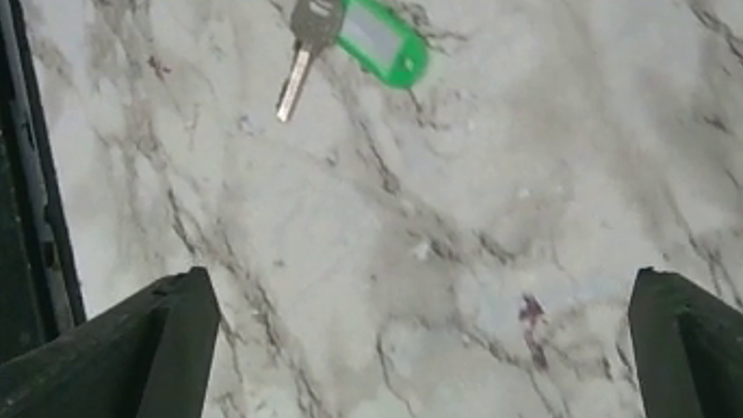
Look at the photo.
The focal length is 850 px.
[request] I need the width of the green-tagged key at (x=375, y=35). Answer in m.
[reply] About 0.022 m, judging by the image.
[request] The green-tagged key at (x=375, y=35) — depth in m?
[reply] Depth: 0.320 m.
